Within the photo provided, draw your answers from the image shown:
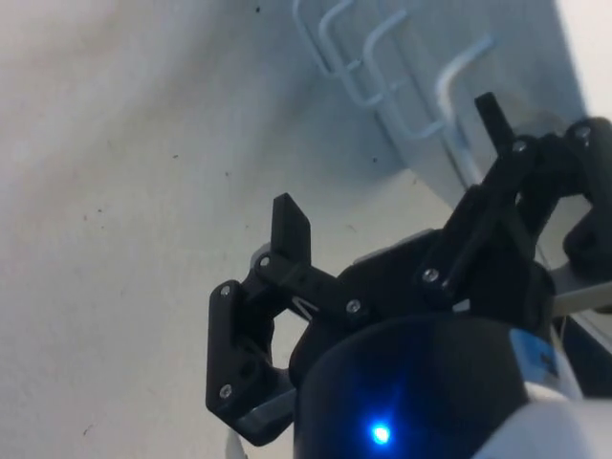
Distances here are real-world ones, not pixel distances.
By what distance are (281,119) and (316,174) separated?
0.065 meters

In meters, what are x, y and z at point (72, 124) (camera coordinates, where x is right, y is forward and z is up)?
(-0.192, 0.477, 0.094)

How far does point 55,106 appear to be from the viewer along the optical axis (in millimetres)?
468

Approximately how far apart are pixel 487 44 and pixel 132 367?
0.497 meters

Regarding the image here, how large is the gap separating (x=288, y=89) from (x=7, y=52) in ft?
0.722

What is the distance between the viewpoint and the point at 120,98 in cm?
47.7

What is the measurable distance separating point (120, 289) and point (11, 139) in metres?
0.164

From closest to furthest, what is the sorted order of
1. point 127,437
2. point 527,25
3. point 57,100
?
1. point 527,25
2. point 57,100
3. point 127,437

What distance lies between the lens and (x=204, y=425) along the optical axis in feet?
2.172

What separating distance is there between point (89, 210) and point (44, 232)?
4.3cm

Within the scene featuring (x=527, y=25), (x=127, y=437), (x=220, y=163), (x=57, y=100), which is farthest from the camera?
(x=127, y=437)

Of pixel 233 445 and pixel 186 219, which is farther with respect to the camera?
pixel 233 445

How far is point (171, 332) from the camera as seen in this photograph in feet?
1.942

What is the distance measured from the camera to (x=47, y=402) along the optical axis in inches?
23.33

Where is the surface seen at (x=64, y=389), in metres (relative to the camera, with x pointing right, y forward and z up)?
(-0.245, 0.591, -0.151)

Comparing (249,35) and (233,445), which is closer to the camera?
(249,35)

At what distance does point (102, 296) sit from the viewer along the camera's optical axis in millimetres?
554

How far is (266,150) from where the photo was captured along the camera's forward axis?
528 mm

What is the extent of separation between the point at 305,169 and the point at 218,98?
10.5cm

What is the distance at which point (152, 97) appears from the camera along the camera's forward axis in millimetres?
482

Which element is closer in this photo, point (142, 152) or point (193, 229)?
point (142, 152)

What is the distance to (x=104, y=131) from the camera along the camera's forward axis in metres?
0.485

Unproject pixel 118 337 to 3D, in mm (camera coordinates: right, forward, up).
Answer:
(-188, 578, -96)
